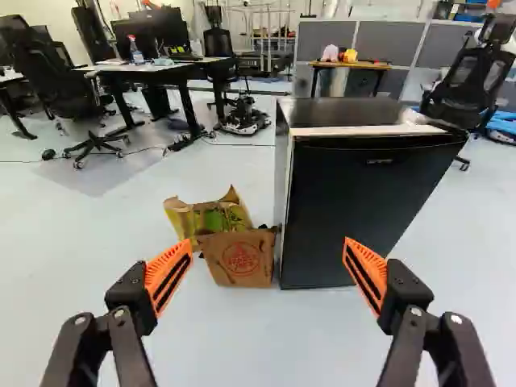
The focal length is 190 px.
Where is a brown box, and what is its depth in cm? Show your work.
Pixel: (240, 258)
Edge pixels: (203, 257), (273, 257)
Span in pixels = 273 - 203 = 70 px
Actual span ~ 32.5 cm
Depth = focal length * actual span / span in pixels = 190 * 32.5 / 70 = 88.2 cm
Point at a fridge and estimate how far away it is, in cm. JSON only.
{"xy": [363, 210], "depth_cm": 62.5}
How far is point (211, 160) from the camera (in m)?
2.007
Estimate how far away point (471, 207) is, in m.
1.443
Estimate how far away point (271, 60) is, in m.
4.938
